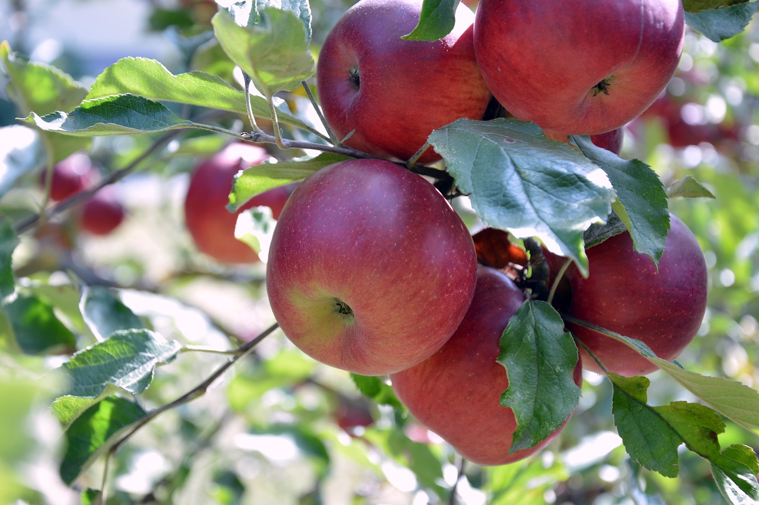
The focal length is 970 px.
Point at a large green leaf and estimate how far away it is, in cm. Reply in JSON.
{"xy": [178, 88], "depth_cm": 35.0}
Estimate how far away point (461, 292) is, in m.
0.33
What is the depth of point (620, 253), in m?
0.37
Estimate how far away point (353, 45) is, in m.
0.35
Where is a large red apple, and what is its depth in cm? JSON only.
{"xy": [370, 267], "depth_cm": 32.0}
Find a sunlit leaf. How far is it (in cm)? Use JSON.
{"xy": [111, 117], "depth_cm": 33.6}
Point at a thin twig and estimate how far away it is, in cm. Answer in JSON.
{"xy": [192, 393], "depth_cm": 39.8}
